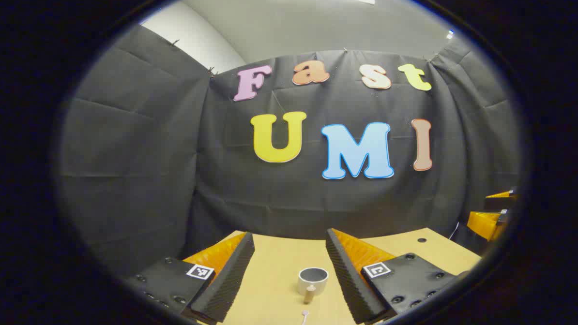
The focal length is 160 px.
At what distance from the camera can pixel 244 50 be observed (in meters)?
1.39

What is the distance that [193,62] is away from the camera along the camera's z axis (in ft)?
2.20

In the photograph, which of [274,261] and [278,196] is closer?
[274,261]

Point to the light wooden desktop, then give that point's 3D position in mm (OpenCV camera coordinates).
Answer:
(285, 255), at (-14, 459, 561)

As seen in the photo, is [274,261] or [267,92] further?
[267,92]

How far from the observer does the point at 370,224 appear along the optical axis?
25.73 inches

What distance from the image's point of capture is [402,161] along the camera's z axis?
61.5 cm

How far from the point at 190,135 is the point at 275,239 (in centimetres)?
84.0

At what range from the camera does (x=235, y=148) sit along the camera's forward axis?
80.1cm

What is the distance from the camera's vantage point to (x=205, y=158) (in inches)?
32.01

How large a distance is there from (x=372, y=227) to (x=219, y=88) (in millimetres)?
1292

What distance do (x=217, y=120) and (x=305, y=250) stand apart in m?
0.93

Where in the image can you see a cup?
[312, 280]

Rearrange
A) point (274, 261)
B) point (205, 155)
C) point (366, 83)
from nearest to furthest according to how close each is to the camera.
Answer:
point (274, 261) → point (366, 83) → point (205, 155)

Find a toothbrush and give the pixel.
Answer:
[305,314]

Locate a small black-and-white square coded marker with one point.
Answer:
(200, 271)

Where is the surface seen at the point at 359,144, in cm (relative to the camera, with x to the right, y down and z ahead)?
(32.6, -9.3, 65.7)

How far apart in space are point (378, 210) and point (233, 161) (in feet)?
2.65

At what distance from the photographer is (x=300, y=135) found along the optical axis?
0.73 meters

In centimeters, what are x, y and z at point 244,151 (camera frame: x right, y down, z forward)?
(-23.6, -6.6, 79.2)

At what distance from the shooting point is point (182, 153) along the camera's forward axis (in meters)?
0.73
